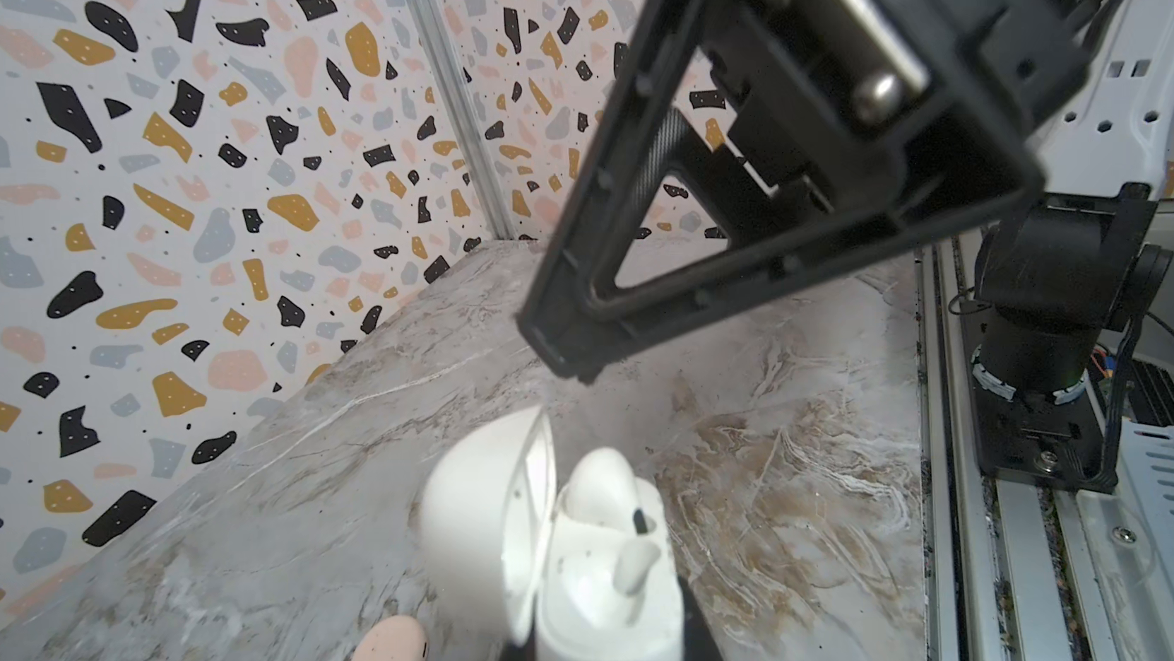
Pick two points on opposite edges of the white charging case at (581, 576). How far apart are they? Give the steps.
True size ≈ 2.8 cm
Opposite edges: (506, 638), (663, 510)
Size in pixels = √((663 − 506)² + (638 − 510)²) = 203 px
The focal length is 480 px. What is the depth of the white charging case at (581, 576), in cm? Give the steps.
Depth = focal length × true size ÷ size in pixels = 480 × 2.8 ÷ 203 = 6.6 cm
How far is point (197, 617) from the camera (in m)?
0.392
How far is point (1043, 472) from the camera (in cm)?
31.8
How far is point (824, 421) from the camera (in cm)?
40.2
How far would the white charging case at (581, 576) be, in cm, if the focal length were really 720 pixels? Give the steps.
Depth = focal length × true size ÷ size in pixels = 720 × 2.8 ÷ 203 = 9.9 cm
